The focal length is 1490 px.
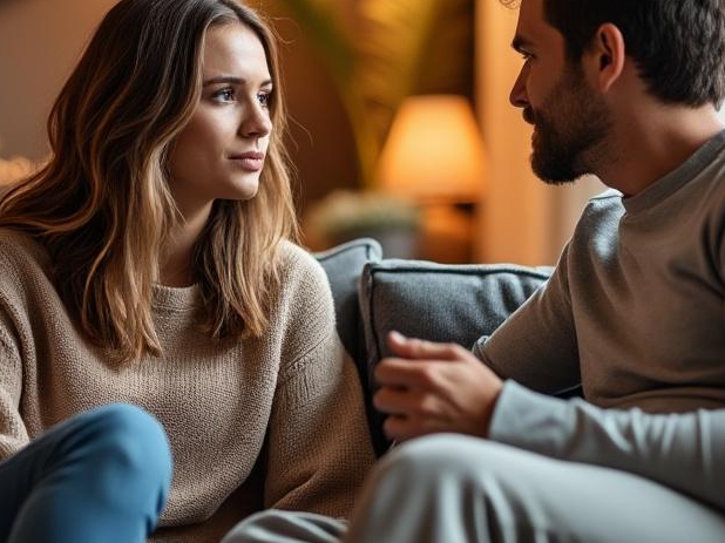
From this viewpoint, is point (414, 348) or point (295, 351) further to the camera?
point (295, 351)

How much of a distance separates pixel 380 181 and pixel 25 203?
2.82m

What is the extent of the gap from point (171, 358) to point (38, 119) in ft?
9.52

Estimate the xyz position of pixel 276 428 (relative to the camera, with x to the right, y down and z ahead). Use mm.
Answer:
(-118, 215, 2032)

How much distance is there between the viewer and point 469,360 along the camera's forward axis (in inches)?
62.1

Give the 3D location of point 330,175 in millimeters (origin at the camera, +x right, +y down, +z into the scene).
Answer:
(-108, -323, 4987)

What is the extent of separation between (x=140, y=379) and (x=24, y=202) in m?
0.30

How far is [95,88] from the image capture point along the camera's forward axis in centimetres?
206

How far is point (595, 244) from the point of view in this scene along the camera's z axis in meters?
1.87

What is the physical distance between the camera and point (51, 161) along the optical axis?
2.11 meters

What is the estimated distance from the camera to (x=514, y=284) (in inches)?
86.5

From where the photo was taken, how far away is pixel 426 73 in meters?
4.93

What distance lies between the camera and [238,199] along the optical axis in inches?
84.1

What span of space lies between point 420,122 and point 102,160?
2662mm

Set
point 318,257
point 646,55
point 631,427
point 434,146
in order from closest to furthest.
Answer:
point 631,427, point 646,55, point 318,257, point 434,146

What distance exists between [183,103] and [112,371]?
1.24ft

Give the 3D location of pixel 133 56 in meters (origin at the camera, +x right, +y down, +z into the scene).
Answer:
(-0.31, -0.29, 2.04)

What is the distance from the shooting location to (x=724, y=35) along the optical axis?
5.95ft

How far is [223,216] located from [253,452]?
0.35 metres

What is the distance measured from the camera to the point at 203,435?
1992 mm

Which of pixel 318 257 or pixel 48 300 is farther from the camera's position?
pixel 318 257

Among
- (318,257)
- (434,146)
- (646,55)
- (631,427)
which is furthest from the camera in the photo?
(434,146)
